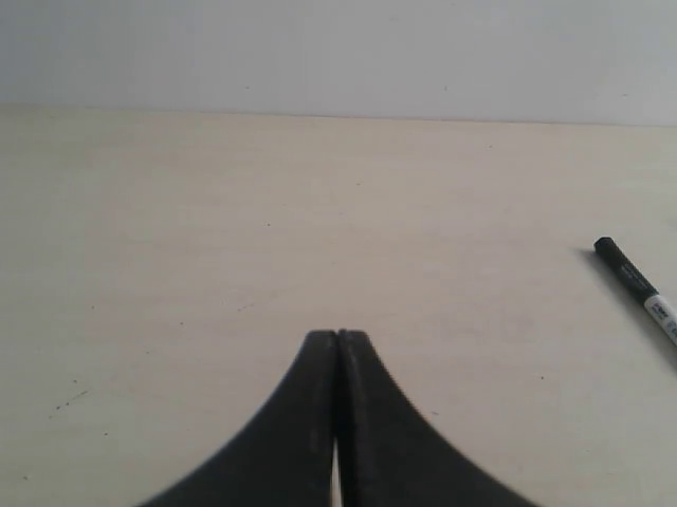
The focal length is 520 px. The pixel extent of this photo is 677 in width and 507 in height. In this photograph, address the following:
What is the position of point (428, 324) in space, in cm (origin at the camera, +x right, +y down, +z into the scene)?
(6.6, 6.8, 37.5)

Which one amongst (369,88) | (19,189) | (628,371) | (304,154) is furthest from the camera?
(369,88)

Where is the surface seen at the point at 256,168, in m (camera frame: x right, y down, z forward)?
(-0.084, -0.065, 0.547)

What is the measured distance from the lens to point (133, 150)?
1.837ft

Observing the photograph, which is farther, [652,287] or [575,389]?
[652,287]

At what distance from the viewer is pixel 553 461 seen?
29.5 centimetres

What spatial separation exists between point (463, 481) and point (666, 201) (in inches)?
23.34

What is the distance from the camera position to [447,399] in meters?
0.323

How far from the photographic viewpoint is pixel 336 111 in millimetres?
674

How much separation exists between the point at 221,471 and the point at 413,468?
24 mm

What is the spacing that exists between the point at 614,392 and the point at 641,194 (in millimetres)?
303

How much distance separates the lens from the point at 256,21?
1.951 ft

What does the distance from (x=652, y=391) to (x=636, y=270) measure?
0.122m

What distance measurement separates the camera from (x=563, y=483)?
0.284 m

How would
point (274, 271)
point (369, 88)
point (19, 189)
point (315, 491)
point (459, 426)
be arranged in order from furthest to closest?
point (369, 88)
point (19, 189)
point (274, 271)
point (459, 426)
point (315, 491)

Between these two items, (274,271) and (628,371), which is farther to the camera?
(274,271)

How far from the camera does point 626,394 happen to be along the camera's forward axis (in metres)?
0.337

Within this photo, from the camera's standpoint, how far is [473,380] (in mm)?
337

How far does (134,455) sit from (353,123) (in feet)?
1.571

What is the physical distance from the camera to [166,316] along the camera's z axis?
36.3 centimetres

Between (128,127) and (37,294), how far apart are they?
0.285m

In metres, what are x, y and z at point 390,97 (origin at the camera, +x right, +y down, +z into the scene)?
(0.070, -0.170, 0.668)

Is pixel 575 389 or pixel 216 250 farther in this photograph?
pixel 216 250
